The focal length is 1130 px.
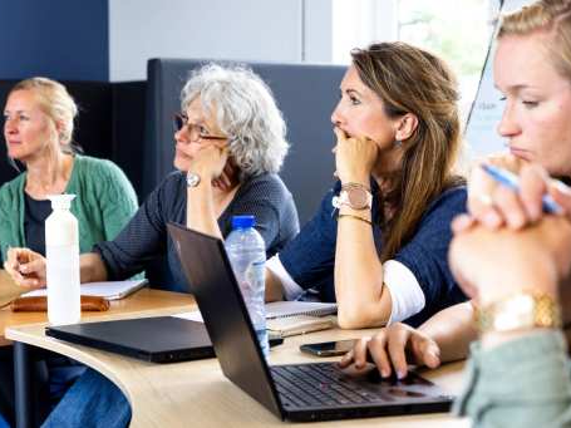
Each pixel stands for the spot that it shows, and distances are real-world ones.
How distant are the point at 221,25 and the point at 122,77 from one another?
1.87 feet

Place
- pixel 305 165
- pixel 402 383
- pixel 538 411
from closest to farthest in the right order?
pixel 538 411
pixel 402 383
pixel 305 165

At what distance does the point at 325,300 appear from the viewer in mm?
2424

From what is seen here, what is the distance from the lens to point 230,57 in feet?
15.6

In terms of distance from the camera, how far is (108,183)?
11.4ft

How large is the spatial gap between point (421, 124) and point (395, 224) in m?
0.21

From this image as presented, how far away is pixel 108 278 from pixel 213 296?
1421 millimetres

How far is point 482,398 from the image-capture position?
0.86 m

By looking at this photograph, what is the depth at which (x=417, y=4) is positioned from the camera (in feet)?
14.5

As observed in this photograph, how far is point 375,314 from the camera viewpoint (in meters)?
1.95

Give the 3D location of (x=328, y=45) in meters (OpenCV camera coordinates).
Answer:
(0.17, -0.66, 4.44)

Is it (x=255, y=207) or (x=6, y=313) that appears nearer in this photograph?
(x=6, y=313)

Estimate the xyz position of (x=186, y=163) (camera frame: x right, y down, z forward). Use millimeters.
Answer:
(-244, -124, 2780)

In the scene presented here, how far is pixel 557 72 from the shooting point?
61.7 inches

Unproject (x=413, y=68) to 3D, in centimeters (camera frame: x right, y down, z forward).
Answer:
(25, -28, 218)

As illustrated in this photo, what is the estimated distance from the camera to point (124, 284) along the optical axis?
2533 millimetres

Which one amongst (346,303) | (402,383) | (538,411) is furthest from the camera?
(346,303)

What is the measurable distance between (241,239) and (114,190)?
175 centimetres

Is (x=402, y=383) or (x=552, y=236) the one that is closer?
(x=552, y=236)

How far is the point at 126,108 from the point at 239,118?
1.60 meters

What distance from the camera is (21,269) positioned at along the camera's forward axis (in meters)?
2.52

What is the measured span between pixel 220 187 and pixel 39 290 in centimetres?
58

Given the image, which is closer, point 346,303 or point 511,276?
point 511,276
